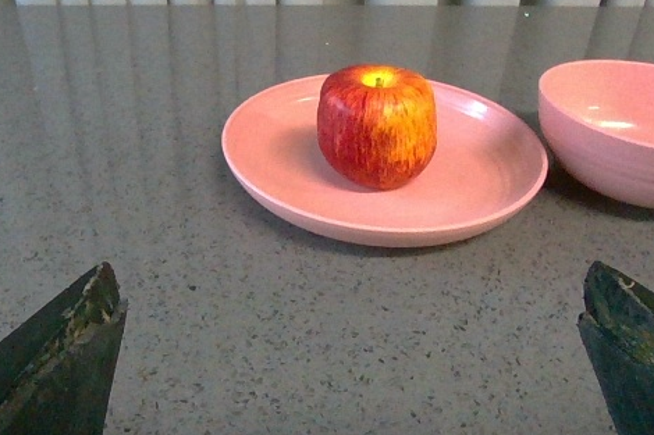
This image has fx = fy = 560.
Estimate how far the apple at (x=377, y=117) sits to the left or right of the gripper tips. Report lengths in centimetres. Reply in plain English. Lining my fingers up with the apple at (x=377, y=117) takes a sideways move of 3.7 centimetres to the right.
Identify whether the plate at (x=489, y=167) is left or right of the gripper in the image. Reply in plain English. To grasp the plate at (x=489, y=167), the jaws have to slide right.
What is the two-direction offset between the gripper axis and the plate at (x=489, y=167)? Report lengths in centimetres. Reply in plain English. To line the gripper up with the plate at (x=489, y=167) in its own frame, it should move 11.7 centimetres to the right and 11.5 centimetres down.
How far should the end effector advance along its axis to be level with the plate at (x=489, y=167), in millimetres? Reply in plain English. Along where the gripper points, the separation between its tips and the plate at (x=489, y=167) is 225 millimetres.
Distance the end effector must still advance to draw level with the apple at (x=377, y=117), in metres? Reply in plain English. Depth-wise, along the approach, the apple at (x=377, y=117) lies in front of the fingers by 0.191 metres.
